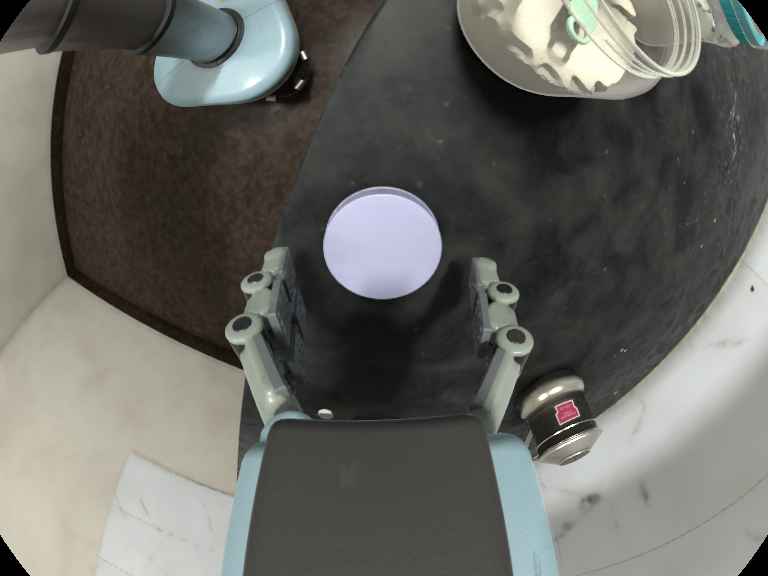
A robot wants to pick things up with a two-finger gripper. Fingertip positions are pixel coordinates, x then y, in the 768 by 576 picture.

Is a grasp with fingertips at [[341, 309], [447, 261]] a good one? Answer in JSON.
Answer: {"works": false, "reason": "slips"}

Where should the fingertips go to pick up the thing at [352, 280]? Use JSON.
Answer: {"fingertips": [[314, 244], [449, 243]]}

